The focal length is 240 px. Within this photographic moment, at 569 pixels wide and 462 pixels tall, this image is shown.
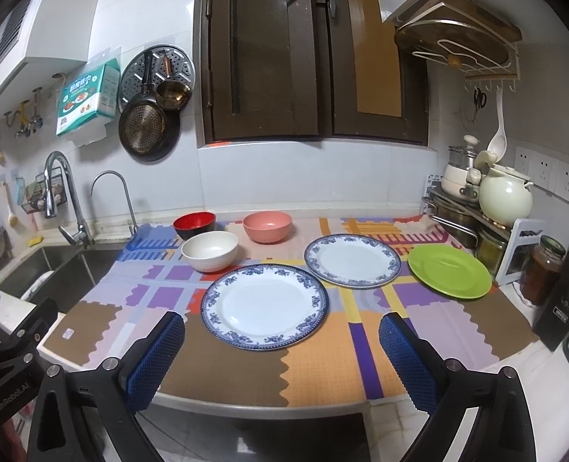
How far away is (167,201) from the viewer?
26.74 inches

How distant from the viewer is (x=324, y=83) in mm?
596

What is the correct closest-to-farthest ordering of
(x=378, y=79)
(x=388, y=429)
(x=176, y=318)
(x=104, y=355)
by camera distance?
(x=176, y=318) → (x=388, y=429) → (x=104, y=355) → (x=378, y=79)

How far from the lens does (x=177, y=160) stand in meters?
0.626

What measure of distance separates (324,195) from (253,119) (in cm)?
29.7

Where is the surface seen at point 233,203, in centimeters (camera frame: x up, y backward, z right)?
(8.2, -68.8, -14.9)

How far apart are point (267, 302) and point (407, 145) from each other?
62.3 centimetres

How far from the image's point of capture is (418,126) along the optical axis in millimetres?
640

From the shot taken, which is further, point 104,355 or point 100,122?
point 100,122

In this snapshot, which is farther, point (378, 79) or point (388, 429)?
point (378, 79)

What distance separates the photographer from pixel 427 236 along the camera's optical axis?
591mm

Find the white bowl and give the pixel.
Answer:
(210, 250)

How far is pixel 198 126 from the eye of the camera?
0.602 meters

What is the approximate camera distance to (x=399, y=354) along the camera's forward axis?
8.1 centimetres

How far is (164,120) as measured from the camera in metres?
0.537

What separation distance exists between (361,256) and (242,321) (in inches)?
11.73

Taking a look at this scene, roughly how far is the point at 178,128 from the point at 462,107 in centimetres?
87.6

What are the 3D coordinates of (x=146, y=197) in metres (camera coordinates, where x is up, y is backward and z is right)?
(0.114, -0.670, -0.444)
